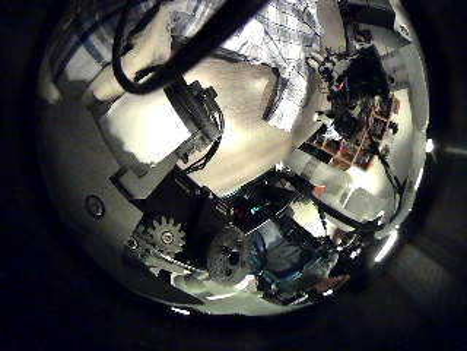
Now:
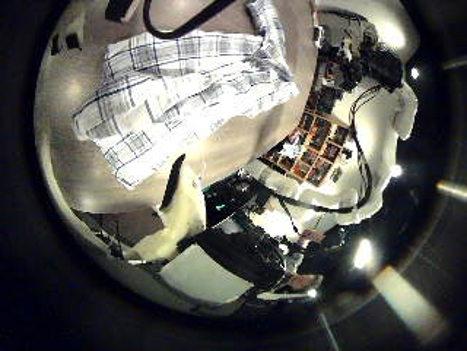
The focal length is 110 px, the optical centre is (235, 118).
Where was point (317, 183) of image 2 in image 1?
[365, 166]
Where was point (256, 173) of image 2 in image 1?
[298, 166]
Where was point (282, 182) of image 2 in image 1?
[332, 176]
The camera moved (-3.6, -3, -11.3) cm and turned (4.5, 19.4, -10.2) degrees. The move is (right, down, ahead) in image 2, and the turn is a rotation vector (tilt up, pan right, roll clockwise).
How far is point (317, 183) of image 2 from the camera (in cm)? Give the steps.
Same point in image 1: (365, 166)
Lens distortion: too large to triangulate
Estimated depth ≈ 193.7 cm
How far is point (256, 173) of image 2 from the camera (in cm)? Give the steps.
Same point in image 1: (298, 166)
Lens distortion: too large to triangulate
Estimated depth ≈ 53.5 cm
